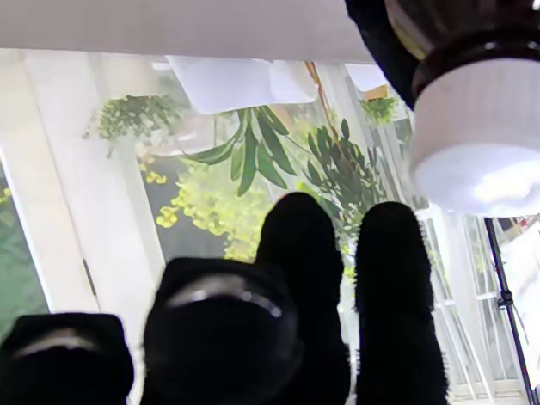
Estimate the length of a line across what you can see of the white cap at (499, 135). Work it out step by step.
Real span ≈ 2.8 cm
Edge pixels: (495, 216), (504, 59)
Span in the image = √((504 - 495)² + (216 - 59)²) = 157 px
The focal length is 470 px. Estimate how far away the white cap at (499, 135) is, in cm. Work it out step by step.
Distance from the camera = focal length · real span / span in the image = 470 · 2.8 / 157 = 8.4 cm
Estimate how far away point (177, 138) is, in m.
0.563
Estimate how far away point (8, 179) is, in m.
0.429
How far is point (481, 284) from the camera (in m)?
1.220
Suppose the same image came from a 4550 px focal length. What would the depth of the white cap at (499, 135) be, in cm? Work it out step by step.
Distance from the camera = focal length · real span / span in the image = 4550 · 2.8 / 157 = 81.1 cm
